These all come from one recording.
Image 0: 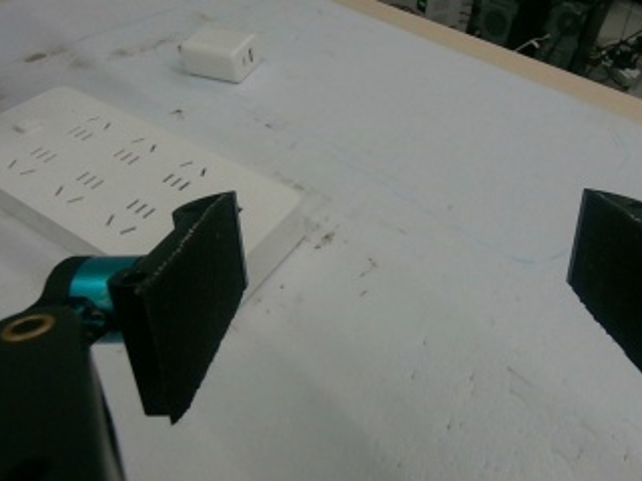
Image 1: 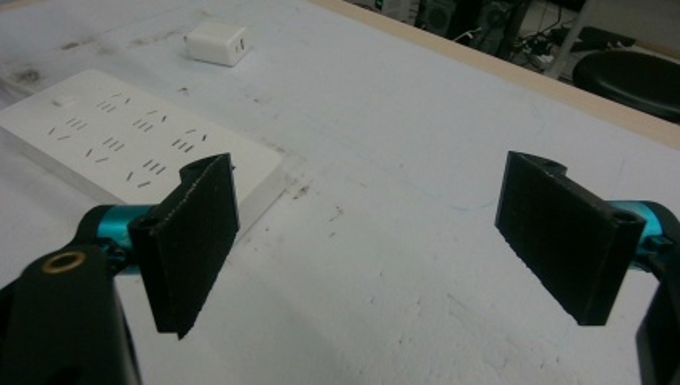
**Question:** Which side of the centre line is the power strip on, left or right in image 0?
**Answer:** Left

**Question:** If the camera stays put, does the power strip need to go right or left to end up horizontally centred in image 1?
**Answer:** Right

